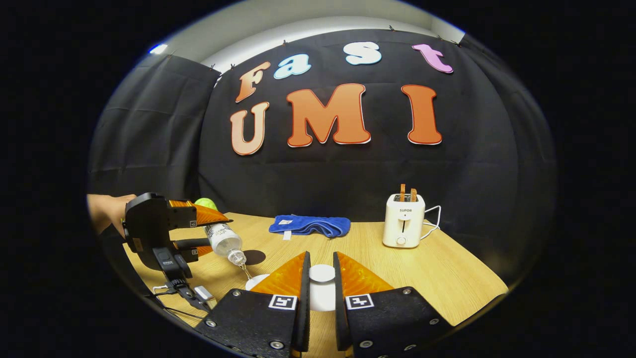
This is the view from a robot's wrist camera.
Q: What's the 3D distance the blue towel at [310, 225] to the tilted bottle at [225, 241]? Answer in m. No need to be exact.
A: approximately 0.40 m
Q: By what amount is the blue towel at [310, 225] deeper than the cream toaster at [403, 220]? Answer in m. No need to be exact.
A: approximately 0.21 m
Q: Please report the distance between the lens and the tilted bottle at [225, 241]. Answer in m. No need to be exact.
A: approximately 0.21 m
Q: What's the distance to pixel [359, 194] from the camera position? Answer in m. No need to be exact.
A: approximately 0.62 m
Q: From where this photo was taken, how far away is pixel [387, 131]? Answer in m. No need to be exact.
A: approximately 0.53 m
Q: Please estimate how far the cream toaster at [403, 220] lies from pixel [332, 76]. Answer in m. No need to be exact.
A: approximately 0.72 m
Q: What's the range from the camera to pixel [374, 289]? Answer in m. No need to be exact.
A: approximately 0.08 m
